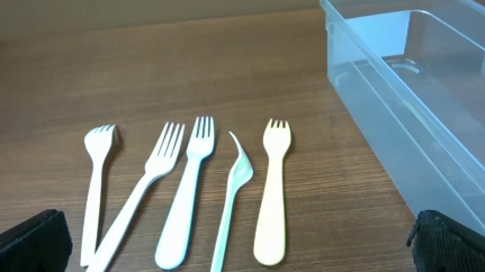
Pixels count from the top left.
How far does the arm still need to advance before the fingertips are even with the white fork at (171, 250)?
12.0 cm
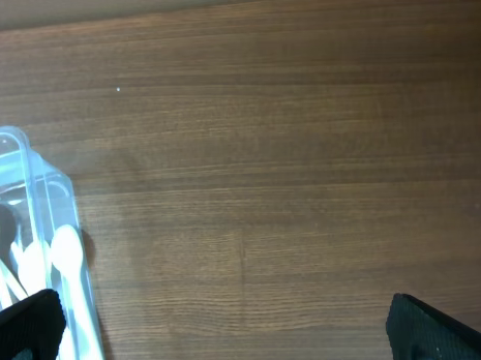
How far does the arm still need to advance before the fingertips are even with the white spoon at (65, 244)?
21.7 cm
